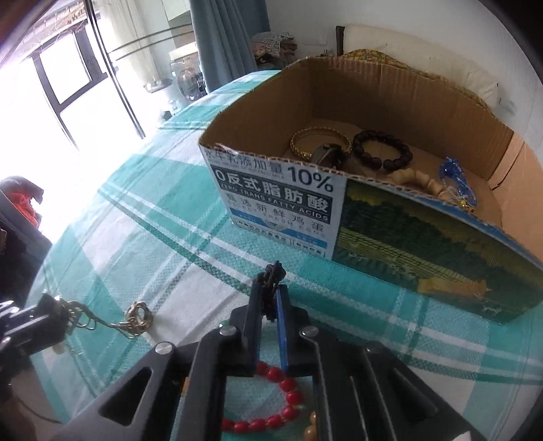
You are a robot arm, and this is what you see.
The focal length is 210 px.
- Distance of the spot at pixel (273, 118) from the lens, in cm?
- 18.0 cm.
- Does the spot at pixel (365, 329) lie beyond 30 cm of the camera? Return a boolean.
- False
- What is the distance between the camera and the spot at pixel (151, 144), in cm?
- 30.9 cm.
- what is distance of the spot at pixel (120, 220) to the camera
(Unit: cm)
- 20.7 cm.
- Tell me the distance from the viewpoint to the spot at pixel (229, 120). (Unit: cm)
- 13.3 cm.
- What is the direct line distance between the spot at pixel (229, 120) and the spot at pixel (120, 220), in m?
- 0.179 m.
